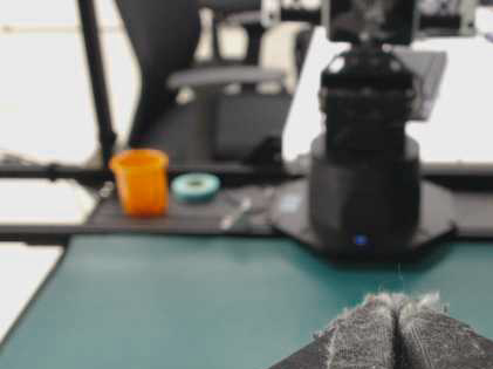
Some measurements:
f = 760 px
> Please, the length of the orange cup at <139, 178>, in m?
Probably 0.078 m.
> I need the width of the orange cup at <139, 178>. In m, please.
Approximately 0.056 m.
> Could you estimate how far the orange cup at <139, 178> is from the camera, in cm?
Roughly 81.6 cm from the viewpoint.
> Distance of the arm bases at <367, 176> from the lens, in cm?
The arm bases at <367, 176> sits about 74.0 cm away.
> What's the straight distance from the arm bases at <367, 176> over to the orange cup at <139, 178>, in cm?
Around 25.4 cm.
